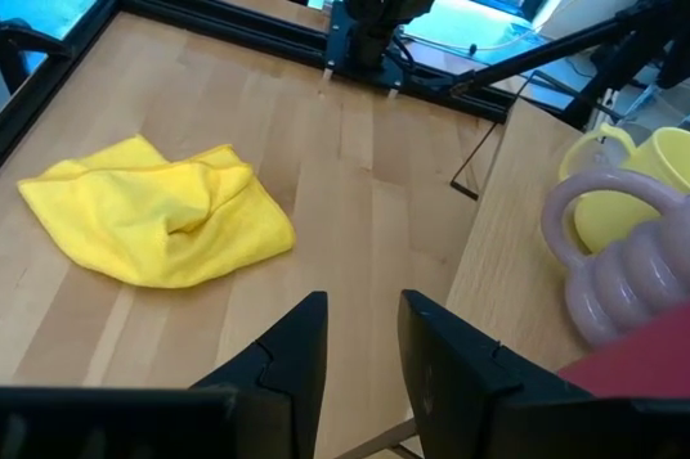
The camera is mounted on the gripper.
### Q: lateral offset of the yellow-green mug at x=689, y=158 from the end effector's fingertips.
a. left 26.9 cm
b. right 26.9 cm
b

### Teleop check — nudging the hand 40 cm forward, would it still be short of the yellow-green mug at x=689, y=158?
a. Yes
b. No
b

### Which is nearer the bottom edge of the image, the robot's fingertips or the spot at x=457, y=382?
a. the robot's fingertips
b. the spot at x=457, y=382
b

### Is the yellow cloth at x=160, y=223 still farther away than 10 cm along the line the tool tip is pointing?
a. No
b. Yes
b

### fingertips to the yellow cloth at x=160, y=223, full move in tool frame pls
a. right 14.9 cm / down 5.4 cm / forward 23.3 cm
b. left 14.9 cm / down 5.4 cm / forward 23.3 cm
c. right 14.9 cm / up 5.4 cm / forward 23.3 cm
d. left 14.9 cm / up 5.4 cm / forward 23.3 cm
b

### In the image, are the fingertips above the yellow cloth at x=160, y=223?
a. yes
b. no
b

